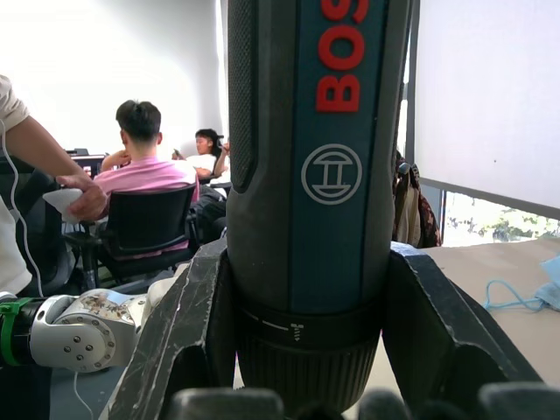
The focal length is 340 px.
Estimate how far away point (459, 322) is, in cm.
6.0
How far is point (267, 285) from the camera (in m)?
0.071
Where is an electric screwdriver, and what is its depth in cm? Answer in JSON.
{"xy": [316, 70], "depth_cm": 5.9}
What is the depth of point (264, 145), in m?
0.063
